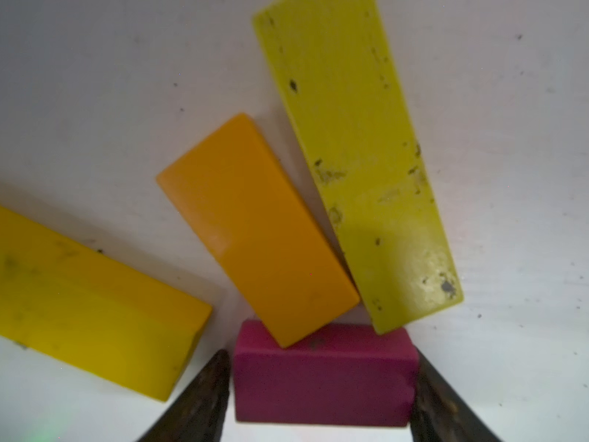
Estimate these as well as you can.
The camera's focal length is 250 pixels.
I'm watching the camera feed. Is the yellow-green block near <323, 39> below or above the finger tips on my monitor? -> In the camera image, the yellow-green block near <323, 39> is above the finger tips.
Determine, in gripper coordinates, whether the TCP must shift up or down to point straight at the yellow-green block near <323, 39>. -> You'd move up.
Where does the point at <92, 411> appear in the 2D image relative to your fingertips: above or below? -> The point at <92, 411> appears below the fingertips in the 2D image.
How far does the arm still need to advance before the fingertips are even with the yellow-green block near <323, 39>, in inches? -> About 0.4 in along the axis.
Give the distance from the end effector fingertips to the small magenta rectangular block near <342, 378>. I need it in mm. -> Estimated at 18 mm.
